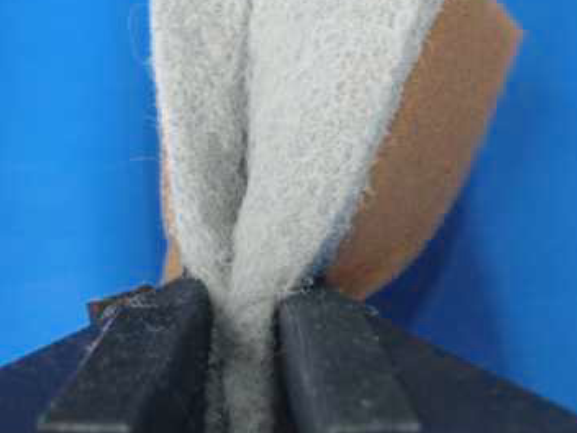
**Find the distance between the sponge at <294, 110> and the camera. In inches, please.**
6.1 in

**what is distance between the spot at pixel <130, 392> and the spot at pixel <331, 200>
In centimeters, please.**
6.1 cm

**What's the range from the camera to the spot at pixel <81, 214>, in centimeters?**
18.7 cm

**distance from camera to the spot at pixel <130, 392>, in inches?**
3.7 in

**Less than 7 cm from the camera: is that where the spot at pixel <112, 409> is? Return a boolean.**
false

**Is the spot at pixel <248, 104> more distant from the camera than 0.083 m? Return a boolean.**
true

